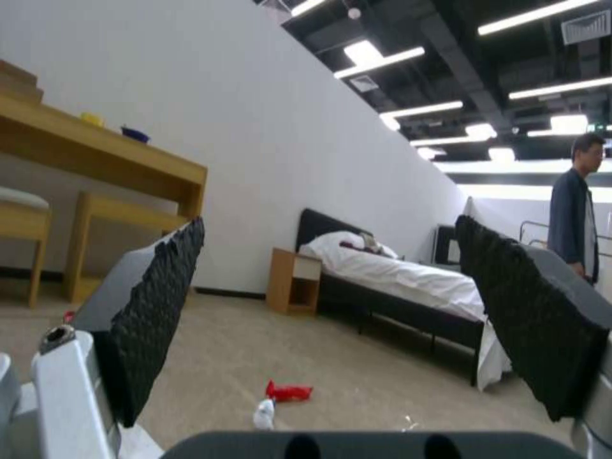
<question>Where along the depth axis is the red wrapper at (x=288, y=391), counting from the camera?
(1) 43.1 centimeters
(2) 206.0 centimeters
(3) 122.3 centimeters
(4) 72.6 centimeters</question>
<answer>3</answer>
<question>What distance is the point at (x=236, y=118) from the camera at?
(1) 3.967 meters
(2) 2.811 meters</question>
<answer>2</answer>
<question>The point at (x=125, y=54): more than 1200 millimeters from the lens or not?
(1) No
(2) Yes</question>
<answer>2</answer>
